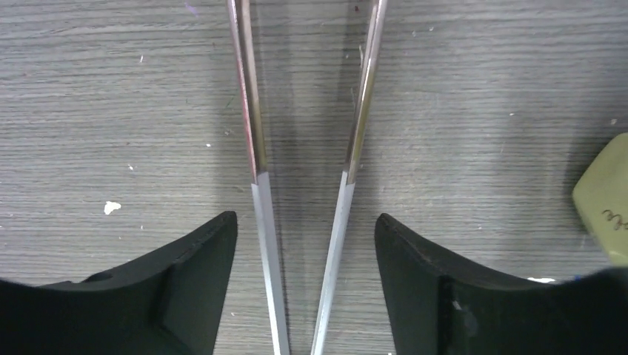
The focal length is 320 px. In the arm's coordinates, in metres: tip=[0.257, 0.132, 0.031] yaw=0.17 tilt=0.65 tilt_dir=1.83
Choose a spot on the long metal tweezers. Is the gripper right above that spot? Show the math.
Long metal tweezers: pixel (266, 218)
Going straight down, the gripper lands at: (307, 206)
Offset right in the picture ~ -0.022 m
Offset up in the picture ~ -0.007 m
Picture right, in the arm's axes = (cos(yaw), sin(yaw)) = (cos(0.17), sin(0.17)) = (0.986, 0.169)
Picture up, in the arm's axes = (-sin(yaw), cos(yaw)) = (-0.169, 0.986)
Move = offset right * picture right + offset up * picture up = -0.022 * (0.986, 0.169) + (-0.007) * (-0.169, 0.986) = (-0.021, -0.011) m
Goal = tip + move = (0.257, 0.132) + (-0.021, -0.011) = (0.236, 0.121) m
Length of the move = sqrt((-0.021)**2 + (-0.011)**2) = 0.024 m
Lined up (within 0.02 m)? 0.024 >= 0.02, so no
